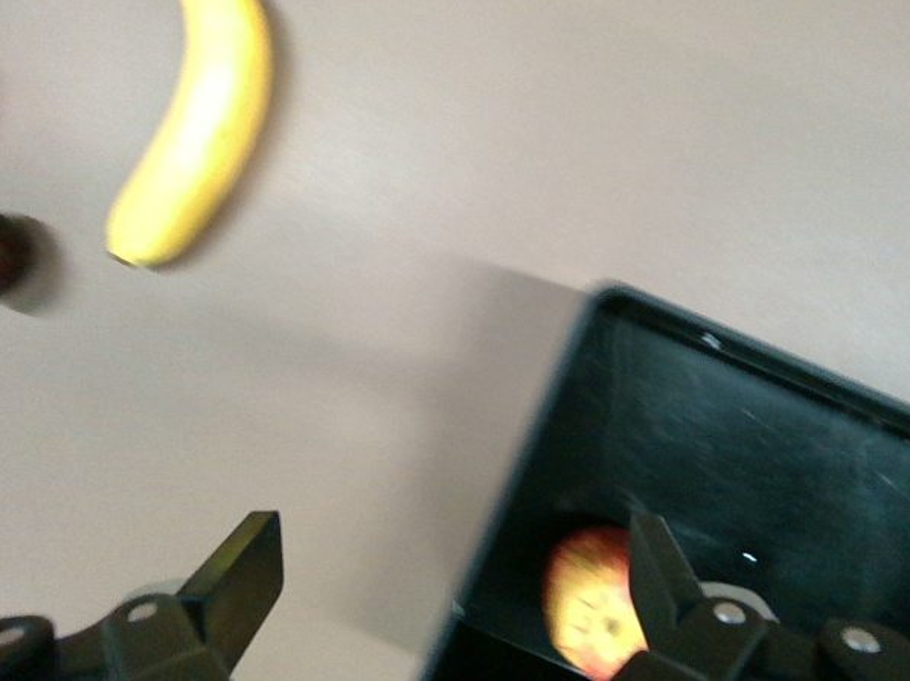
<question>If someone looks at this photo as it is, which side, left or right, should they search for the banana at pixel [201, 147]?</question>
<answer>left</answer>
<question>Sweeping a ruler's edge top-to-bottom across the picture, which object does it meet first, the apple at pixel [587, 605] or the banana at pixel [201, 147]?</question>
<answer>the banana</answer>
<question>In a 1x2 grid whose cells are indexed by increasing x, which cell contains the banana at pixel [201, 147], column 1 or column 0?</question>
<answer>column 0</answer>
<question>Suppose the image is mirrored top-to-bottom; is the apple at pixel [587, 605] then positioned lower in it than the banana at pixel [201, 147]?</question>
<answer>no</answer>
